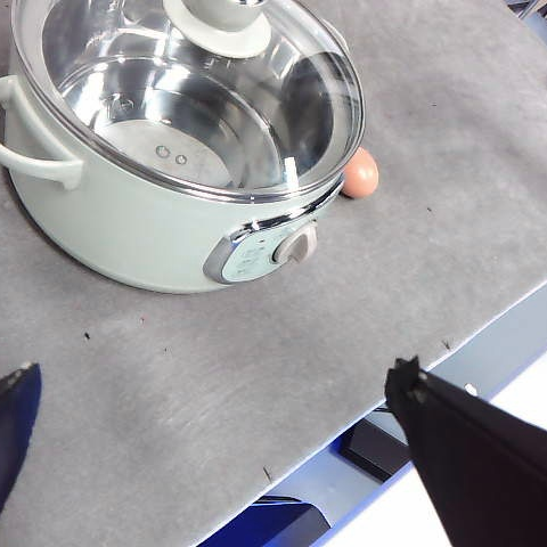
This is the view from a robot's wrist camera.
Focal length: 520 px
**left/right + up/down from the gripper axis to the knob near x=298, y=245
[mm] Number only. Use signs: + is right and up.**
56, -35

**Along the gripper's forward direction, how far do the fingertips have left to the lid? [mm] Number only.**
379

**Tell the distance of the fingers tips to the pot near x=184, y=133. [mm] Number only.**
378

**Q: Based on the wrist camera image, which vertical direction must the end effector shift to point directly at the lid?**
up

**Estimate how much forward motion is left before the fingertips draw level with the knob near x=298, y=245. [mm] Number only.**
226

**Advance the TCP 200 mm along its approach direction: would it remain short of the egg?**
yes

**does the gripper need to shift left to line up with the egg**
no

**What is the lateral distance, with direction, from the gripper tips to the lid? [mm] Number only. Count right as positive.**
5

